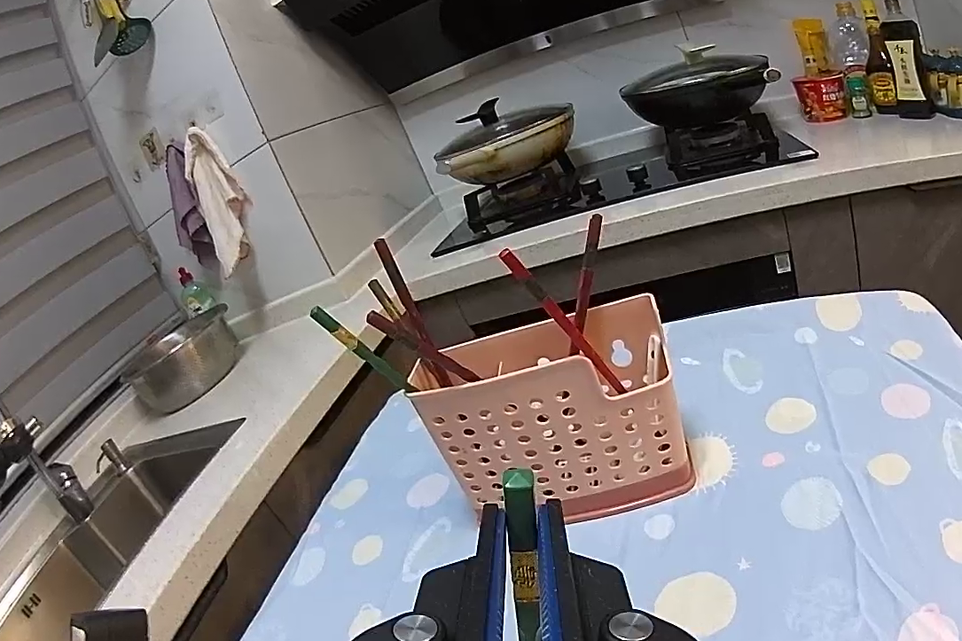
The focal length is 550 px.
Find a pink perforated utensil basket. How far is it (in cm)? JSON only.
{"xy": [601, 452], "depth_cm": 39.5}
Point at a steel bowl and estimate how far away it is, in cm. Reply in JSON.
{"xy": [177, 363], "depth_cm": 87.6}
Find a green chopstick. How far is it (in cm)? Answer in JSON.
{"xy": [350, 340], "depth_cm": 34.9}
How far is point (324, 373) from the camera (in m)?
0.75
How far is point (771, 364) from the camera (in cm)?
49.5
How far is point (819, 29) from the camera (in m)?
0.97
